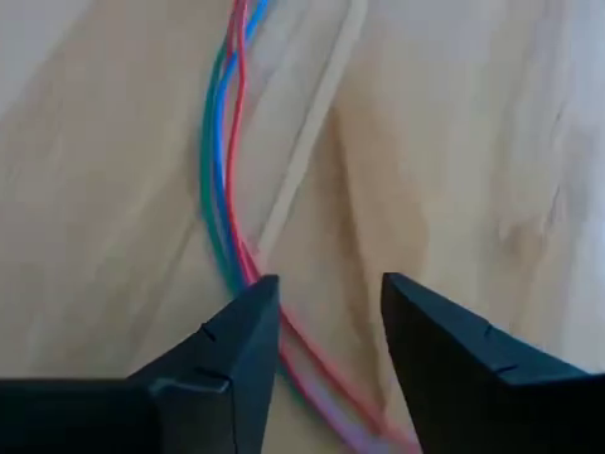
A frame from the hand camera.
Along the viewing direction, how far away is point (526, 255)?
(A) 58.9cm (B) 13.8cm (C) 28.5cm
(B)
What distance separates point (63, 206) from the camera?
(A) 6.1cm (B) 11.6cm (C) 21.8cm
(B)
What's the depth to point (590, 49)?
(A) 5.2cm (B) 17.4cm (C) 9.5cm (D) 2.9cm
(B)
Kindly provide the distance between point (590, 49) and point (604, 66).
0.9cm.
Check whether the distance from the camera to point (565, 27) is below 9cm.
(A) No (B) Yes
(A)
